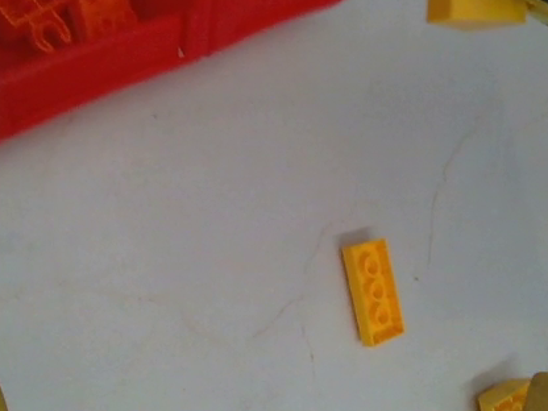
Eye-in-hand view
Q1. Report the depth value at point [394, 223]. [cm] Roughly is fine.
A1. 37 cm

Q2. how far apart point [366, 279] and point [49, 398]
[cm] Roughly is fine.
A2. 20 cm

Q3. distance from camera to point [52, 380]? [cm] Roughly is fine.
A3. 22 cm

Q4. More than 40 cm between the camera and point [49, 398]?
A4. no

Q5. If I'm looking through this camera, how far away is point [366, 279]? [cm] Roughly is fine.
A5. 33 cm

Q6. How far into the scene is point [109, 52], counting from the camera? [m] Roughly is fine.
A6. 0.22 m

